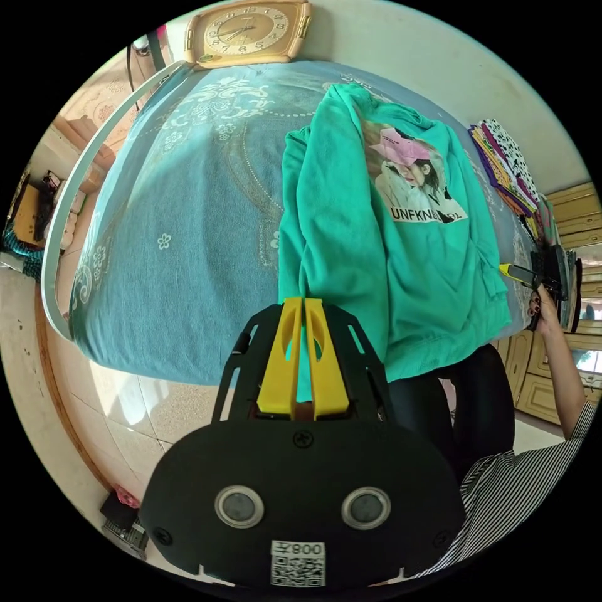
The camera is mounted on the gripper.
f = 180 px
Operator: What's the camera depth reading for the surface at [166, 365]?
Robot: 184 mm
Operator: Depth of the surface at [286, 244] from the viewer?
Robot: 187 mm
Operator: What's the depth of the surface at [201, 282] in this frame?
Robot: 188 mm
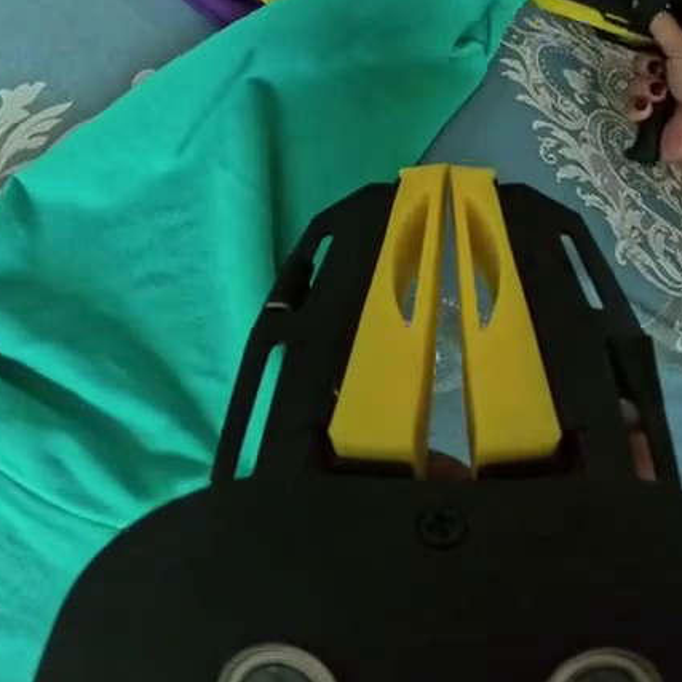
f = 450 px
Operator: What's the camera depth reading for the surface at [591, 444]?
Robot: 63 mm
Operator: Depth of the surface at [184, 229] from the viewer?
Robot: 222 mm
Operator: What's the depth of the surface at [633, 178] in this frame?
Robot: 328 mm
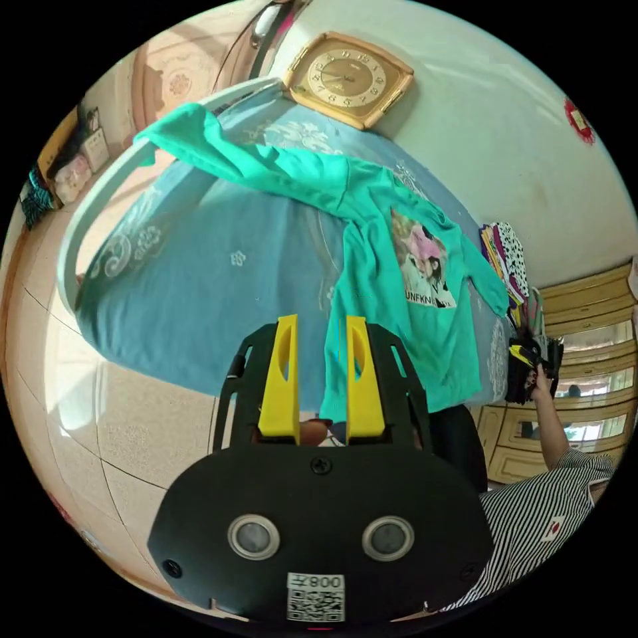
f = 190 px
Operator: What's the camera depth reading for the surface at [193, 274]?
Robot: 224 mm
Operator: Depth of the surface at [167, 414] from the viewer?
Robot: 593 mm
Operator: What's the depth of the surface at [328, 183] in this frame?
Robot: 334 mm
